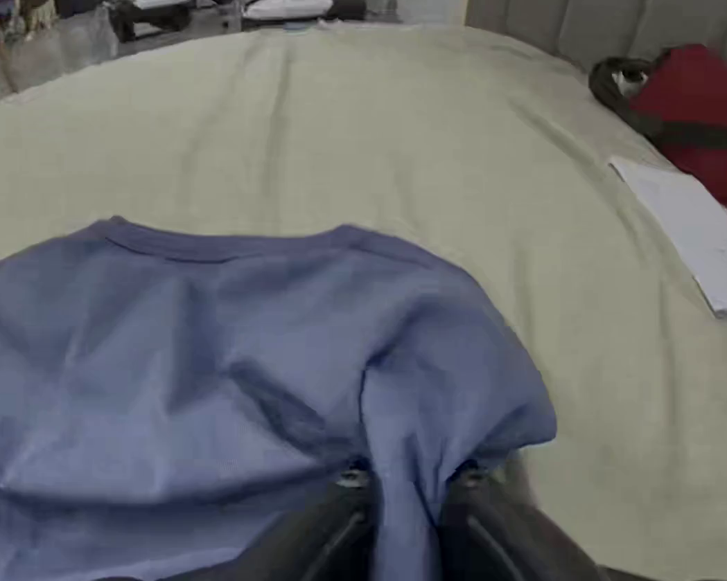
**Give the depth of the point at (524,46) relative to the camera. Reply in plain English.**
Along the camera's viewing axis, the point at (524,46) is 0.667 m out.

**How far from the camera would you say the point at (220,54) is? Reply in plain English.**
In camera coordinates, the point at (220,54) has a depth of 0.555 m.

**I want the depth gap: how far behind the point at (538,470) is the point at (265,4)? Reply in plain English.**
How much farther the point at (265,4) is than the point at (538,470) from the camera: 1.632 m.

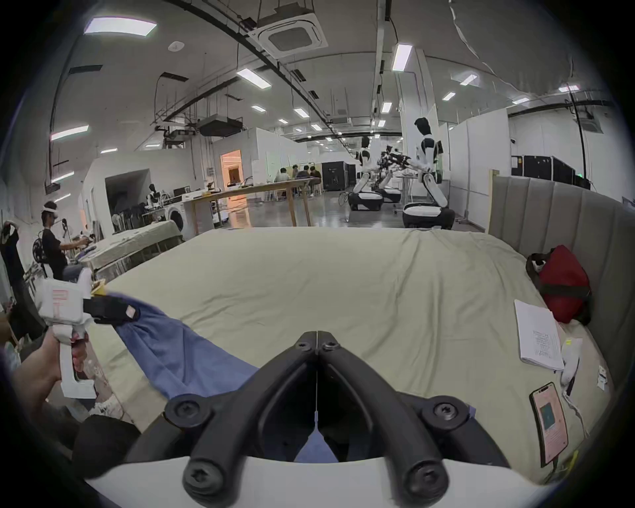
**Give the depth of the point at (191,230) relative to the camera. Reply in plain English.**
Along the camera's viewing axis, the point at (191,230) is 2.442 m out.

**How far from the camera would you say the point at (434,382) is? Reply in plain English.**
In camera coordinates, the point at (434,382) has a depth of 0.216 m.

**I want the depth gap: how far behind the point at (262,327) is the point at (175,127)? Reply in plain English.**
How much farther the point at (175,127) is than the point at (262,327) from the camera: 4.178 m.

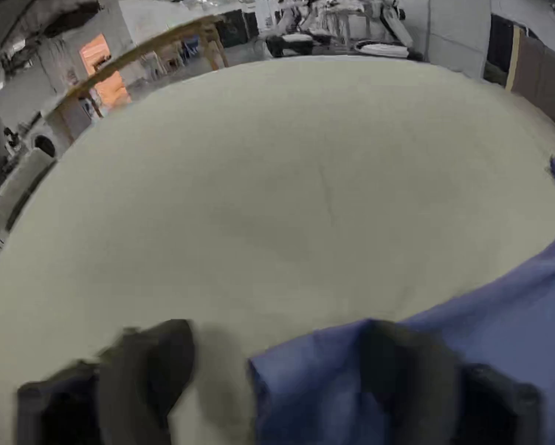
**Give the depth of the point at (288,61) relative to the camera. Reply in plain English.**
Along the camera's viewing axis, the point at (288,61) is 0.540 m out.

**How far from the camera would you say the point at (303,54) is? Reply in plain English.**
In camera coordinates, the point at (303,54) has a depth of 2.574 m.

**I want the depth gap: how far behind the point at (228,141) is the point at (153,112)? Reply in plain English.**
How much farther the point at (153,112) is than the point at (228,141) from the camera: 0.186 m.

